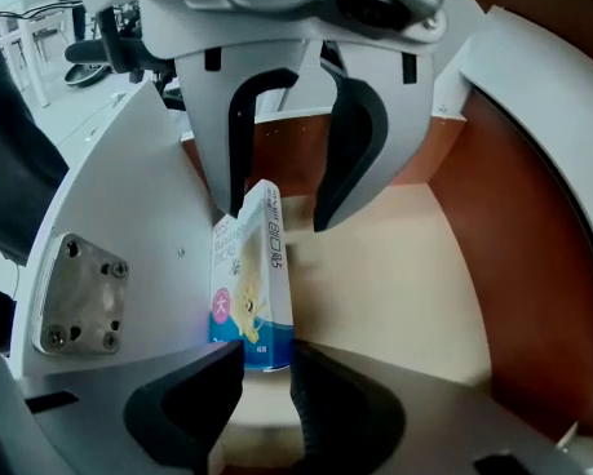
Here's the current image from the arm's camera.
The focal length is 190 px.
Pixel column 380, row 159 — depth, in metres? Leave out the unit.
0.109
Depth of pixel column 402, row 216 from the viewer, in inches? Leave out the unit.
7.9
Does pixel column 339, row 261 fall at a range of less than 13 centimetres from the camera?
no
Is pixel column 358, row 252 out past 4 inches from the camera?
yes
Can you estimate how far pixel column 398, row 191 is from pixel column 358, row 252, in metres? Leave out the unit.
0.095
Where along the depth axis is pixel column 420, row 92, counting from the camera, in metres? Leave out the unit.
0.083
